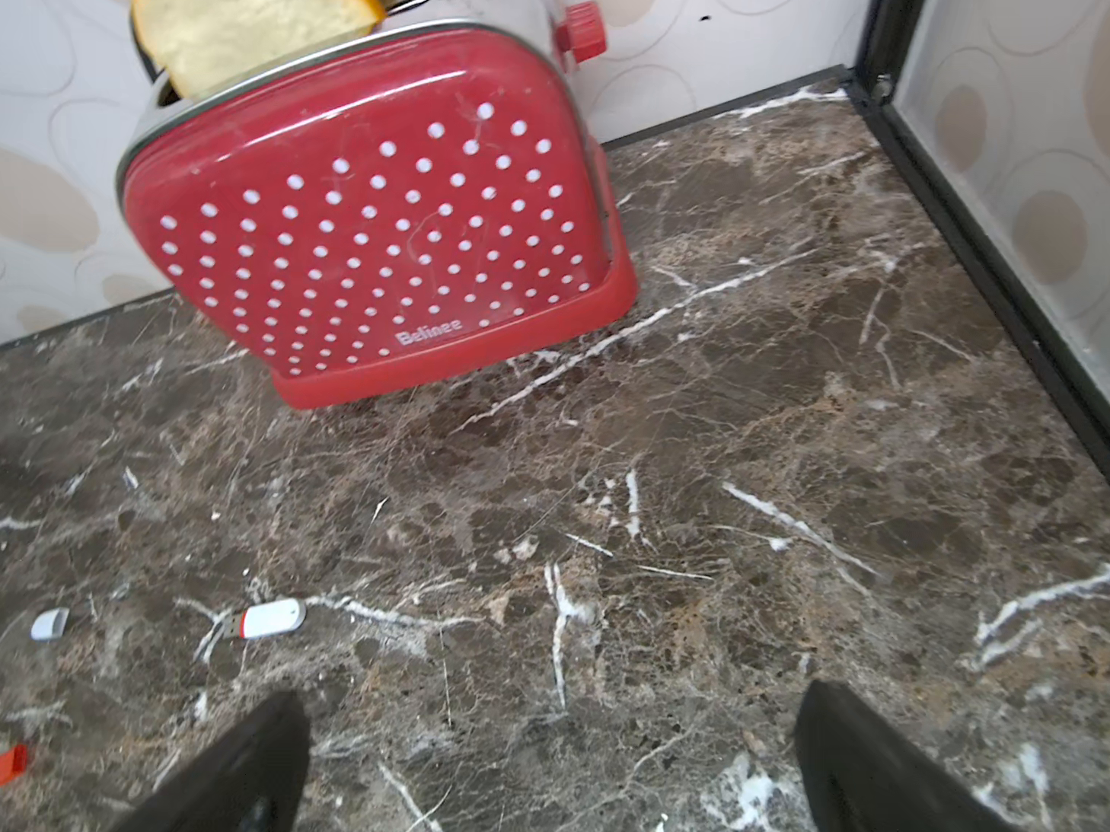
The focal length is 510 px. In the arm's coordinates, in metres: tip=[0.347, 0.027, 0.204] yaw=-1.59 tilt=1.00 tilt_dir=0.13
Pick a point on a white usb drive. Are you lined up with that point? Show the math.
White usb drive: pixel (272, 619)
Where the gripper would land if it went straight down: (648, 726)
Offset right in the picture ~ -0.233 m
Offset up in the picture ~ 0.056 m
Picture right, in the arm's axes = (cos(yaw), sin(yaw)) = (cos(-1.59), sin(-1.59)) = (-0.019, -1.000)
Picture up, in the arm's axes = (-sin(yaw), cos(yaw)) = (1.000, -0.019)
Move = offset right * picture right + offset up * picture up = -0.233 * (-0.019, -1.000) + 0.056 * (1.000, -0.019) = (0.060, 0.232) m
New position = tip + move = (0.347, 0.027) + (0.060, 0.232) = (0.407, 0.259) m
Length of the move = sqrt(0.060**2 + 0.232**2) = 0.240 m
Lined up (within 0.02 m)? 0.240 >= 0.02, so no
